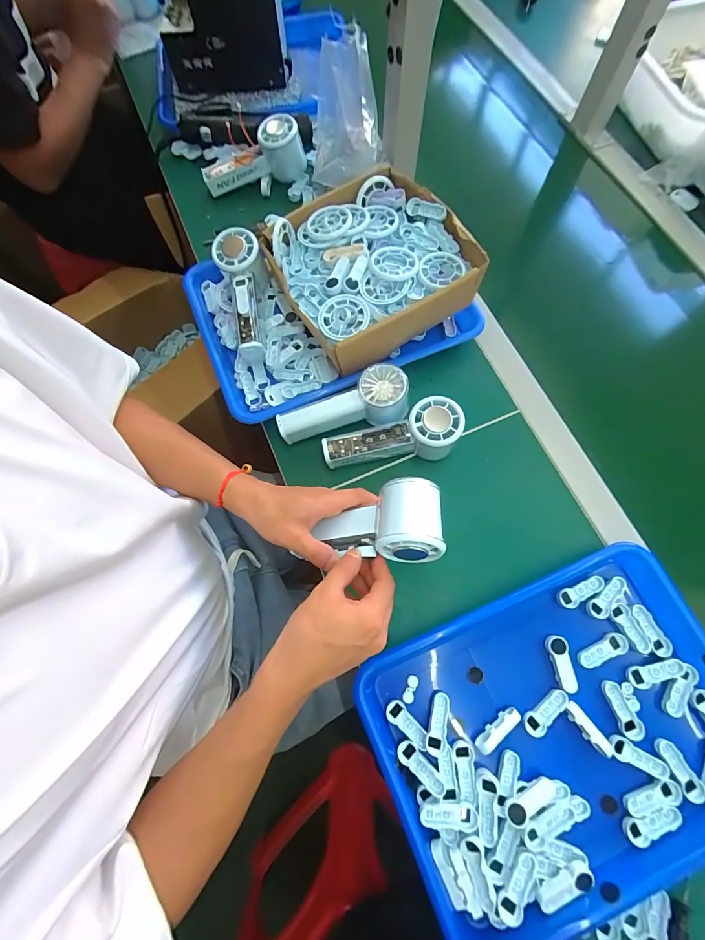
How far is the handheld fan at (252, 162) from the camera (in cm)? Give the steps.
Edges: (205, 185), (301, 140)
True size ≈ 16.0 cm
Size in pixels = √((301 - 205)² + (185 - 140)²) = 106 px
Focal length ≈ 390 px
Distance from the camera = focal length · true size / size in pixels = 390 · 16.0 / 106 = 58.9 cm
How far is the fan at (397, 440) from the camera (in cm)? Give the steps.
Edges: (328, 468), (464, 413)
True size ≈ 17.0 cm
Size in pixels = √((464 - 328)² + (468 - 413)²) = 147 px
Distance from the camera = focal length · true size / size in pixels = 390 · 17.0 / 147 = 45.1 cm
